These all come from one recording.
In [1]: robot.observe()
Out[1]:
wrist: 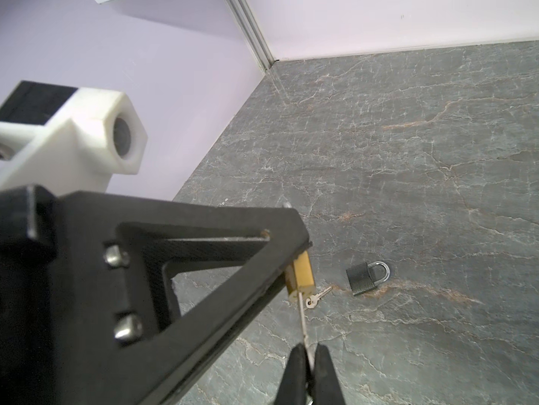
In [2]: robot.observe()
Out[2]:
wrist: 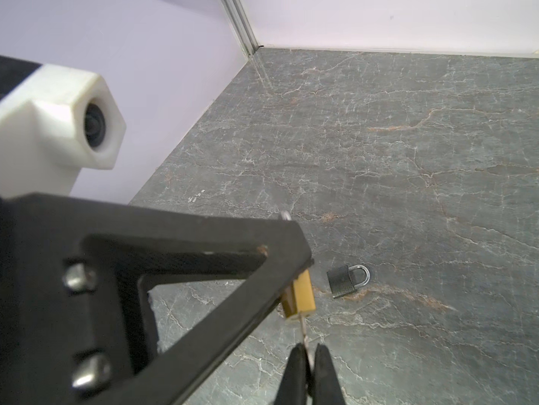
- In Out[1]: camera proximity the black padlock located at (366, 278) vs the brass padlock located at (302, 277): brass padlock
